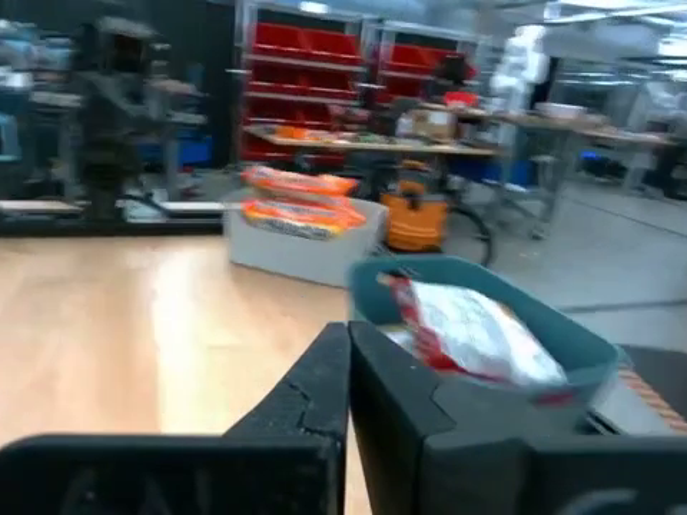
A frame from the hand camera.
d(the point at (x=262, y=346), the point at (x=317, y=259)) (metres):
0.16
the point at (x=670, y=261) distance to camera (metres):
3.86
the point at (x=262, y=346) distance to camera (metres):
0.43
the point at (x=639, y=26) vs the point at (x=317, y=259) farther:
point at (x=639, y=26)
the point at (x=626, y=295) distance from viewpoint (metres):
3.05
